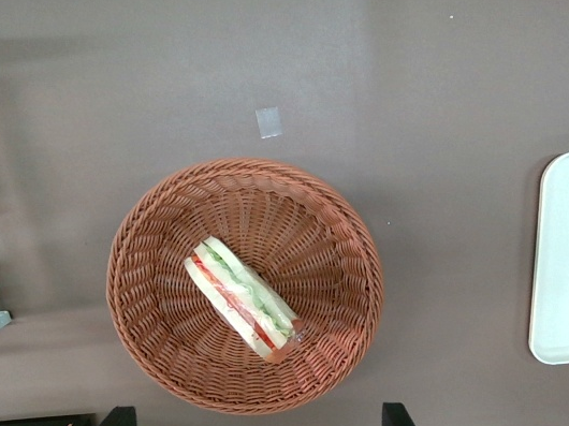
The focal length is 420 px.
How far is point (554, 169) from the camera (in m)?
0.469
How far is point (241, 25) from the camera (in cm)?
43.0
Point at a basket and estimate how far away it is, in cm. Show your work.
Pixel: (282, 220)
Edges: (107, 285), (382, 285)
Span in pixels = 382 - 107 = 275 px
True span ~ 29.4 cm
Distance = focal length * true span / span in pixels = 420 * 29.4 / 275 = 44.9 cm
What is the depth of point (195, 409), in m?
0.552
